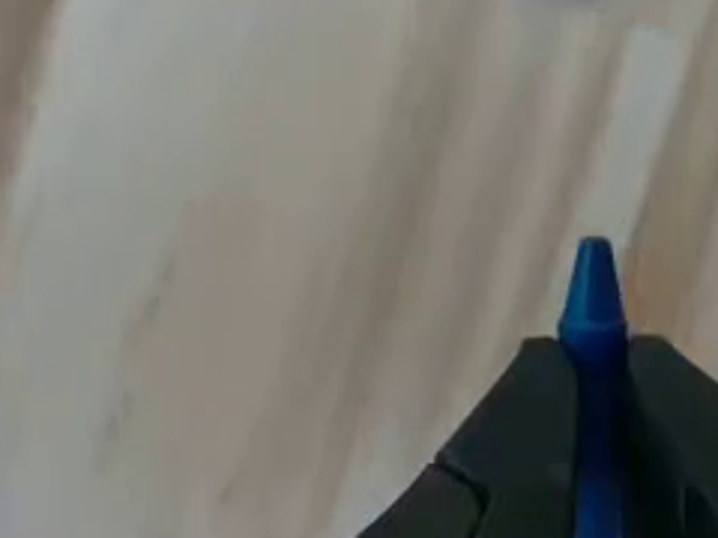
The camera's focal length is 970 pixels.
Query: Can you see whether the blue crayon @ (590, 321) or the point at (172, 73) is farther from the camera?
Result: The point at (172, 73)
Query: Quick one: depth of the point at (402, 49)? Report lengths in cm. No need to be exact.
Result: 14 cm
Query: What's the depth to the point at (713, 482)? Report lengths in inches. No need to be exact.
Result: 3 in
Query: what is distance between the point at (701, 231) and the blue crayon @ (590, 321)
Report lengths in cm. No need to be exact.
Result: 5 cm
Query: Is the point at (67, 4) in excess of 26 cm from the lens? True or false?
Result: False
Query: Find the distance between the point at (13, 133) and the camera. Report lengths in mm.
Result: 145 mm
